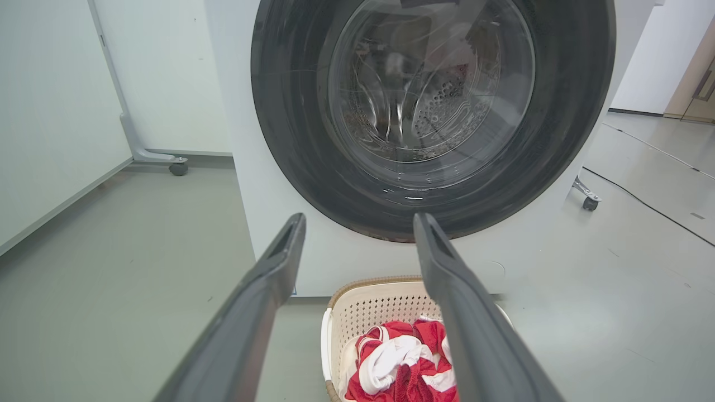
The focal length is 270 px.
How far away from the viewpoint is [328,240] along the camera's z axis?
0.512 metres

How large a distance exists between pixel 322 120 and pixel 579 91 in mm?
359

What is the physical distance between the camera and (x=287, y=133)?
37.9 cm

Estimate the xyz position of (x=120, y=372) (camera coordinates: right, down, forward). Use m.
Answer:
(-0.439, 0.290, 0.470)

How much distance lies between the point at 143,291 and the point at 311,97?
618mm

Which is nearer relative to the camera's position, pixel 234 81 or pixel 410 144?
pixel 234 81

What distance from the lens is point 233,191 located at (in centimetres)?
101.5

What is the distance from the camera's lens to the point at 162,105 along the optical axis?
3.298ft

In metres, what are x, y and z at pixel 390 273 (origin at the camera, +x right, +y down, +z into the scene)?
(0.067, 0.124, 0.567)

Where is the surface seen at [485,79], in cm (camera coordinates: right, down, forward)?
(19.1, -20.4, 40.1)

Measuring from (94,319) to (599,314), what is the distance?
1172 millimetres

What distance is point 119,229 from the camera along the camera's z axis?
0.793m

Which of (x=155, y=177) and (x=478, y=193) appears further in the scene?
(x=155, y=177)

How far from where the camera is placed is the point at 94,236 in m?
0.754

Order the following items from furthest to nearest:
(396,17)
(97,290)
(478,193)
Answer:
(97,290) > (478,193) > (396,17)

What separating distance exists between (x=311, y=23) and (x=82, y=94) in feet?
3.007

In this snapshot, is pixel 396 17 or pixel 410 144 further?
pixel 410 144

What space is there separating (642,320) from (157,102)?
1.670 metres

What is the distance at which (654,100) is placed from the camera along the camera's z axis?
2076mm

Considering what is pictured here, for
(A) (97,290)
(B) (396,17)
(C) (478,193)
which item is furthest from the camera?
(A) (97,290)

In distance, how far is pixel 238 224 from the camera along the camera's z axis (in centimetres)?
85.3

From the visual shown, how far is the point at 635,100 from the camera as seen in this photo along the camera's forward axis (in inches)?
82.29

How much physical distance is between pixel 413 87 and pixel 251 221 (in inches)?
14.05
